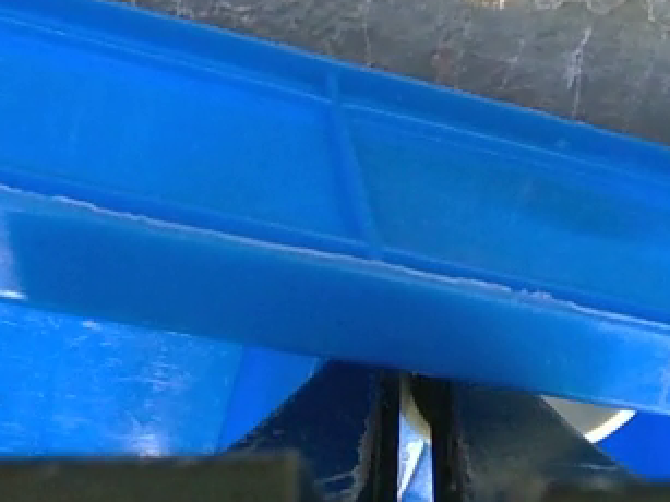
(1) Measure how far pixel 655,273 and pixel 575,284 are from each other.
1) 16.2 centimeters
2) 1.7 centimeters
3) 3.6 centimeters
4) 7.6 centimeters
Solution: 2) 1.7 centimeters
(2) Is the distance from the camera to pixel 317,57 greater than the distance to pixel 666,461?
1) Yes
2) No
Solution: 2) No
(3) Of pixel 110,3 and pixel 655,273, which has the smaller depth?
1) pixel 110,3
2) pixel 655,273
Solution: 2) pixel 655,273
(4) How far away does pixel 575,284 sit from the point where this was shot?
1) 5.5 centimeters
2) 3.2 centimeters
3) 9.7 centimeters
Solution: 3) 9.7 centimeters
